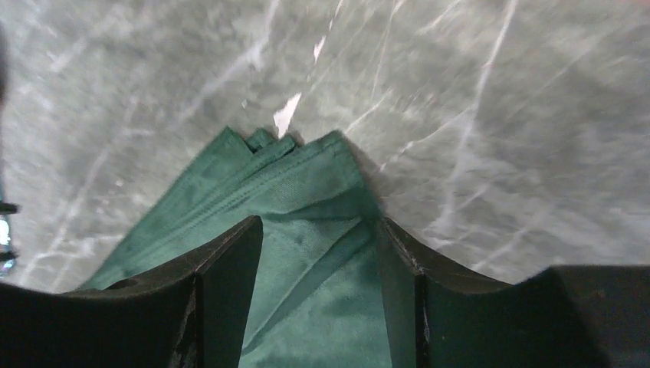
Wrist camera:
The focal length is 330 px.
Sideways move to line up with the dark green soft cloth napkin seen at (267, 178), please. I need to move sideways to line up with the dark green soft cloth napkin seen at (267, 178), and the move is 2.9 centimeters left.
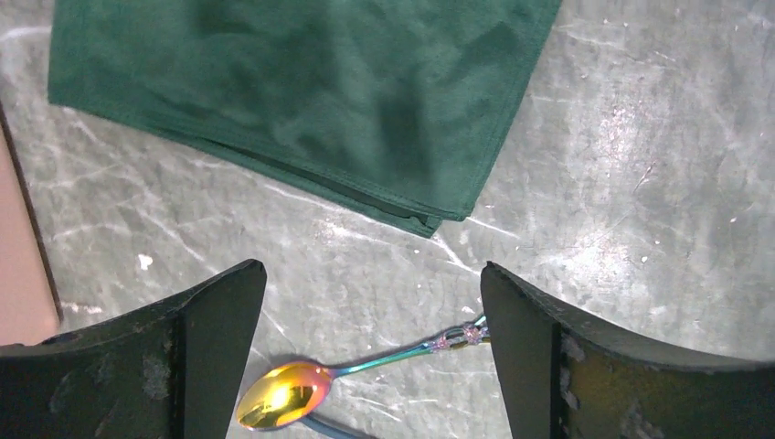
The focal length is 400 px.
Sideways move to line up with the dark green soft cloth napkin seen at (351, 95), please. I need to move sideways to line up with the dark green soft cloth napkin seen at (351, 95), and the move is 1.4 centimeters left.
